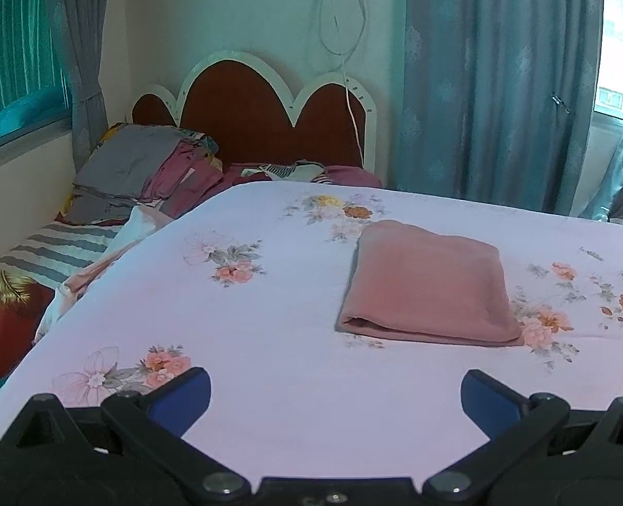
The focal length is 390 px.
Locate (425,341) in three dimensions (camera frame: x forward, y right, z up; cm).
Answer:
(44.3, 13.8, -10.7)

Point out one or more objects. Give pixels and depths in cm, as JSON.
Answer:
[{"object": "pink cloth", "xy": [428, 286], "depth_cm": 51.2}, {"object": "floral bed sheet", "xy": [269, 343], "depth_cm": 44.5}, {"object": "red headboard", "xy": [264, 111], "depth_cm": 179.7}]

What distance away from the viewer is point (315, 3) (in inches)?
60.99

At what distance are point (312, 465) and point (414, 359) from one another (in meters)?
0.180

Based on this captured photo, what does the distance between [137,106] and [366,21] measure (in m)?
1.359

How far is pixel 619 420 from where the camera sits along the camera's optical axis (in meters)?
0.066

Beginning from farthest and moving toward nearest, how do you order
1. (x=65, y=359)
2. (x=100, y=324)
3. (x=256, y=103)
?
(x=256, y=103) → (x=100, y=324) → (x=65, y=359)

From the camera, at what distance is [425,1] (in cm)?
132.2

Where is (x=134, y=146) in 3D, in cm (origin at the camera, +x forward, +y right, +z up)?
(165.5, -84.5, 51.5)

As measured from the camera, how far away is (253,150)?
1.891 meters

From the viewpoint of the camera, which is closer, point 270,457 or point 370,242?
point 270,457

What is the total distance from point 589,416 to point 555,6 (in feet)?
5.804

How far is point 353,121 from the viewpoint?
5.571 feet

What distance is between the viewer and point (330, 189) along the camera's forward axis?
36.15 inches

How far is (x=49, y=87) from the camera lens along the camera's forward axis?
178.1 centimetres

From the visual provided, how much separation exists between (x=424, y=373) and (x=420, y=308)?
96mm

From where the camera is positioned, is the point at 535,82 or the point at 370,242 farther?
the point at 535,82

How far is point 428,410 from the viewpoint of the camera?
0.351 metres
